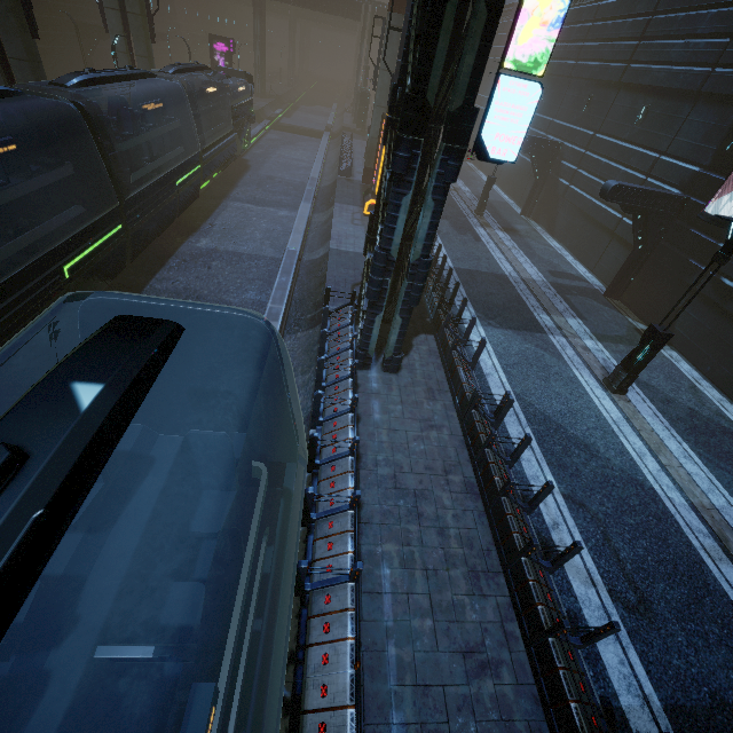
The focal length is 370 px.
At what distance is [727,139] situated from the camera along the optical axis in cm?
1428

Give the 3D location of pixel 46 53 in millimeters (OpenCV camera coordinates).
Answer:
(-26271, -25707, 30078)

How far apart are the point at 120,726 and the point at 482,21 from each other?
9591 millimetres

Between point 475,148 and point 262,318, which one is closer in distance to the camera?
point 262,318

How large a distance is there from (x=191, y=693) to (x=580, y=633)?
24.0ft

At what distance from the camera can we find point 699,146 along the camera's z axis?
15.4 m

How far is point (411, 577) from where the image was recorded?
266 inches

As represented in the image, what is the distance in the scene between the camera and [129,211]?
41.3 ft

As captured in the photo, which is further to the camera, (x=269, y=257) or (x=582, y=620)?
(x=269, y=257)

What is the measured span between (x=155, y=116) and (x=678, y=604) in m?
22.5

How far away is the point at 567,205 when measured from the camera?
23.6 meters

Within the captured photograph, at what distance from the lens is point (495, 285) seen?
1717 centimetres

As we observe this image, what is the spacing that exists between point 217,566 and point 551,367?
12.0 m

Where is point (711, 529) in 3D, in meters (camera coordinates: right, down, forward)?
(8.26, 3.90, 8.77)

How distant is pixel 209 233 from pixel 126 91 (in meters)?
12.7

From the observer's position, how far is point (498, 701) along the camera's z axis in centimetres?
562

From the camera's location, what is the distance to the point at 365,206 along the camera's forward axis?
2094 centimetres

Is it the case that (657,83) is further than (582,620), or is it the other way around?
(657,83)

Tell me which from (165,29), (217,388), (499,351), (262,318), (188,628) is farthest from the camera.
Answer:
(165,29)

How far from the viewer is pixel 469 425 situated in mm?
9438

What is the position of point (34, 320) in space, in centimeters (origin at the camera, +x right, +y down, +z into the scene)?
(-812, -114, 898)

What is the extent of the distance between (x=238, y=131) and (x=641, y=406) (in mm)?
27956

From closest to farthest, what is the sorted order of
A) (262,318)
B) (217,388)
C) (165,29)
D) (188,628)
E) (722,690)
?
(188,628), (262,318), (217,388), (722,690), (165,29)
